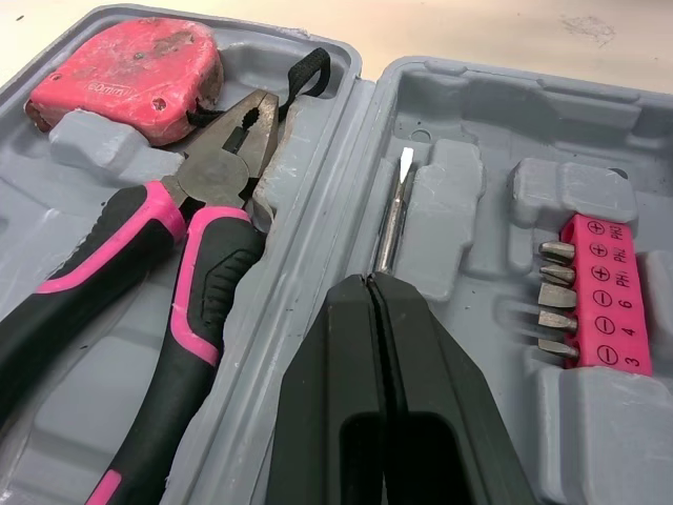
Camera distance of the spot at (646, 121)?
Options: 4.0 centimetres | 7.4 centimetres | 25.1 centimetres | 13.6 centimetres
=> 13.6 centimetres
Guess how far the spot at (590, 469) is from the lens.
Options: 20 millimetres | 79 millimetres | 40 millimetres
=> 79 millimetres
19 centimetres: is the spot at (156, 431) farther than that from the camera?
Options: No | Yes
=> No
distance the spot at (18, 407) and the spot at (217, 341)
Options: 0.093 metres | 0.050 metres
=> 0.050 metres
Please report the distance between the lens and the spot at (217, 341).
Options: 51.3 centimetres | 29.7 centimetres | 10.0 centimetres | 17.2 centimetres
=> 10.0 centimetres
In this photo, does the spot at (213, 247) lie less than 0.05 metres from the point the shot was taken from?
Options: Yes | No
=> No
